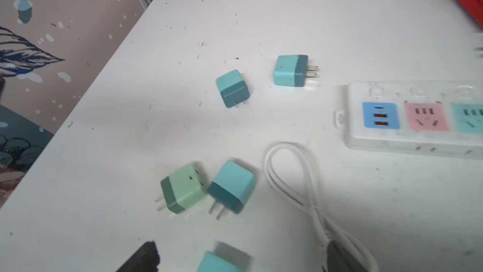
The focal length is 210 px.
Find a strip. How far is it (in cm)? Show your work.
Location: (378, 140)
Edges: (439, 155), (445, 80)
Size in the image = √((445 - 439)² + (155 - 80)²) = 75 px
Actual size ≈ 8.1 cm
Distance = focal length × actual size / size in the image = 210 × 8.1 / 75 = 22.7 cm
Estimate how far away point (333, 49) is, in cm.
33.8
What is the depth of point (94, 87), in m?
0.44
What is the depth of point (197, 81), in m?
0.38
